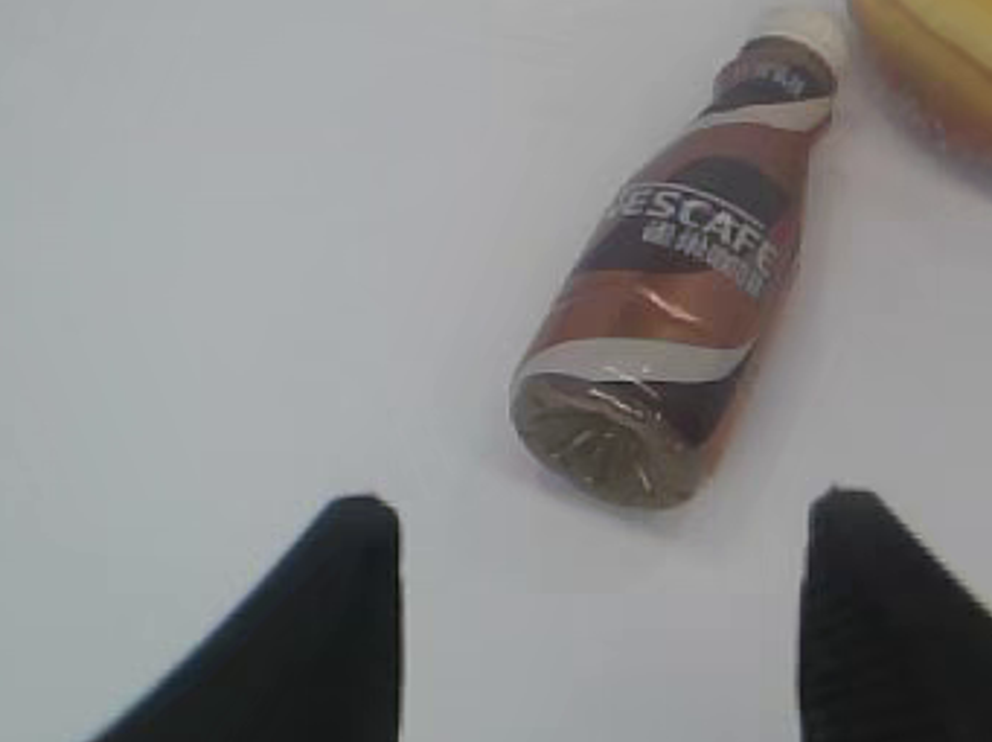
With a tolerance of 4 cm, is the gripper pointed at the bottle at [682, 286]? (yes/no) No
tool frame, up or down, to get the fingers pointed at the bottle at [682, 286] Down
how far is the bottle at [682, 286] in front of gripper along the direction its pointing 9.3 in
